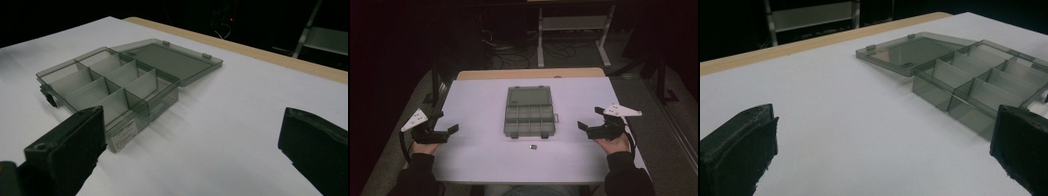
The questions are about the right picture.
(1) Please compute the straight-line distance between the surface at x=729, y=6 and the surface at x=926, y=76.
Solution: 129.4 centimeters
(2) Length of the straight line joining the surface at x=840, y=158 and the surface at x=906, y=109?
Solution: 11.8 centimeters
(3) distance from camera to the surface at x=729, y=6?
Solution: 115.4 centimeters
